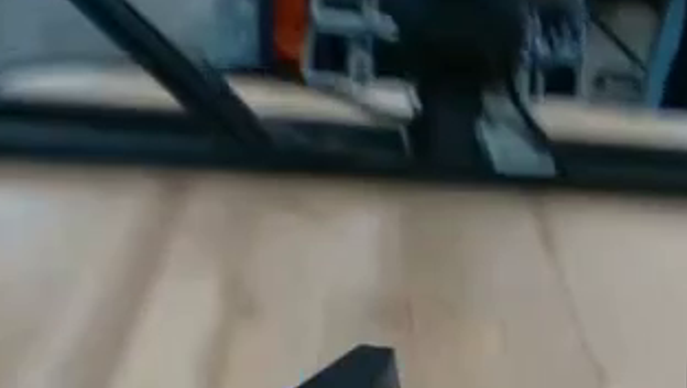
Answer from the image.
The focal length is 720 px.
1. In this picture, how far from the camera is point (397,217)?
Approximately 0.487 m.
2. How much distance separates the camera from point (417,3)?
Approximately 0.468 m.
3. How much more remote from the camera is point (245,375) than point (357,367)?
Approximately 0.258 m.
4. Less than 1 m between the lens and point (51,106)?
Yes.
5. What distance is point (355,29) from the camera at?
Approximately 2.096 m.
